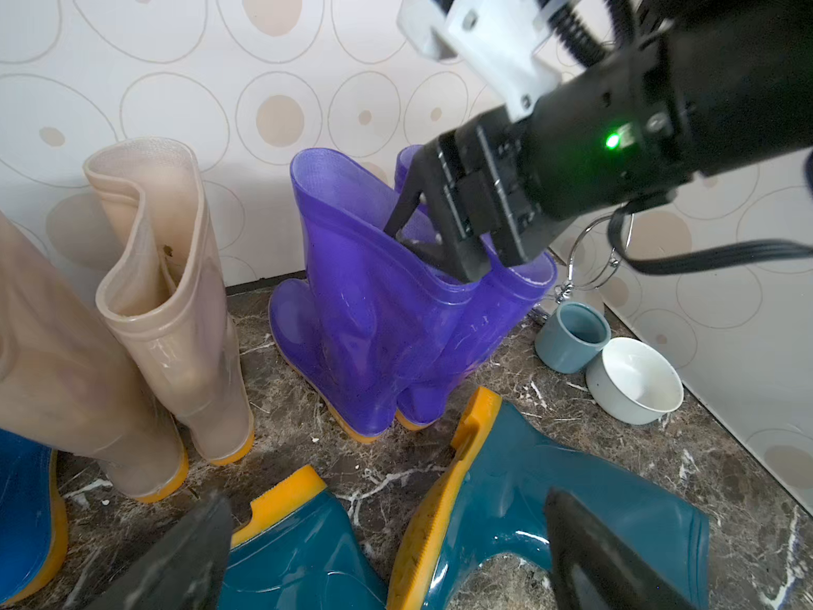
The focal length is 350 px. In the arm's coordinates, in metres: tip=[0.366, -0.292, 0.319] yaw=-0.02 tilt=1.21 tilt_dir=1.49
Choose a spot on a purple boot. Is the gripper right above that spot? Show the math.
Purple boot: pixel (364, 325)
Going straight down, the gripper lands at: (335, 605)
Offset right in the picture: about 0.000 m
Offset up in the picture: about 0.157 m
Picture right, in the arm's axes = (cos(yaw), sin(yaw)) = (cos(-0.02), sin(-0.02)) = (1.000, -0.020)
Picture up, in the arm's axes = (-sin(yaw), cos(yaw)) = (0.020, 1.000)
Move = offset right * picture right + offset up * picture up = 0.000 * (1.000, -0.020) + 0.157 * (0.020, 1.000) = (0.003, 0.157) m
Goal = tip + move = (0.366, -0.292) + (0.003, 0.157) = (0.369, -0.135) m
Distance to move = sqrt(0.003^2 + 0.157^2) = 0.157 m
Lined up (within 0.02 m)? 0.157 >= 0.02, so no
